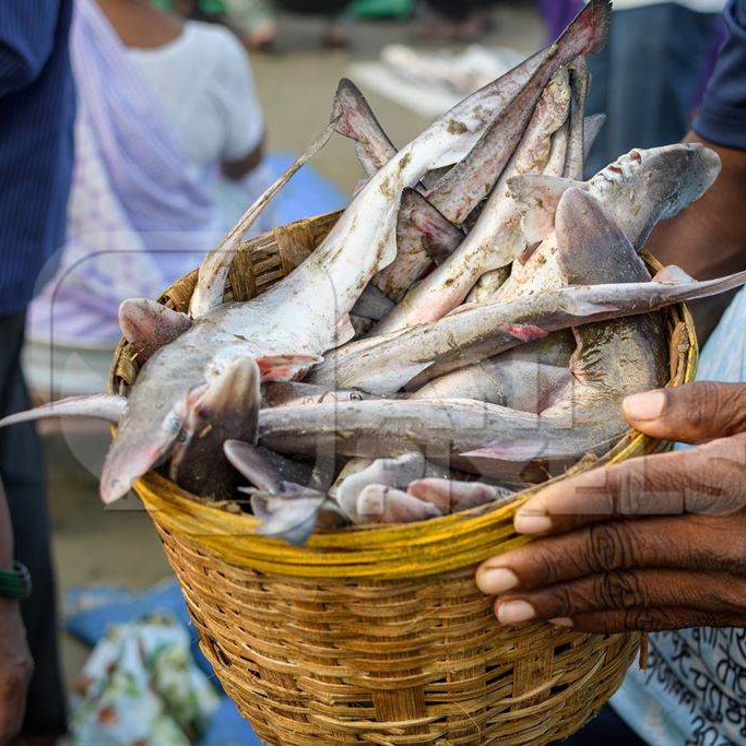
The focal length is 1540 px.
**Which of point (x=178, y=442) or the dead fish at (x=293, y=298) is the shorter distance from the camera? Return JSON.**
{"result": "point (x=178, y=442)"}

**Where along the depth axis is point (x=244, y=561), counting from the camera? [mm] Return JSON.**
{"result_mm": 791}

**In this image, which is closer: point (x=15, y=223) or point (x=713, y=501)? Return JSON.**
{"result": "point (x=713, y=501)"}

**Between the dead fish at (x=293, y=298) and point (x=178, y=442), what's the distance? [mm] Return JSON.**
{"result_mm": 161}

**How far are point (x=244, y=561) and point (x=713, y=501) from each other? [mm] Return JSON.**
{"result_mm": 241}

